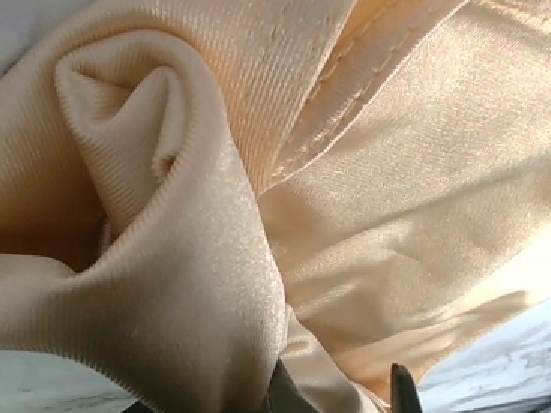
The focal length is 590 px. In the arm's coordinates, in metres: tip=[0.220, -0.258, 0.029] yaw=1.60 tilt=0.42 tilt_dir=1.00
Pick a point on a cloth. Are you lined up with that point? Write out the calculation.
Cloth: at (331, 149)
Spot straight below the gripper: (214, 315)
Error right in the image ≈ 0.026 m
Error up in the image ≈ 0.057 m
Image right, in the arm's axes = (cos(yaw), sin(yaw)) = (cos(1.60), sin(1.60)) = (-0.029, 1.000)
Image up, in the arm's axes = (-sin(yaw), cos(yaw)) = (-1.000, -0.029)
Move = error right × image right + error up × image up = 0.026 × (-0.029, 1.000) + 0.057 × (-1.000, -0.029) = (-0.058, 0.024) m
Goal = tip + move = (0.220, -0.258) + (-0.058, 0.024) = (0.162, -0.234) m
Distance to move = √((-0.058)² + 0.024²) = 0.063 m
Lined up (within 0.02 m)? 0.063 ≥ 0.02, so no
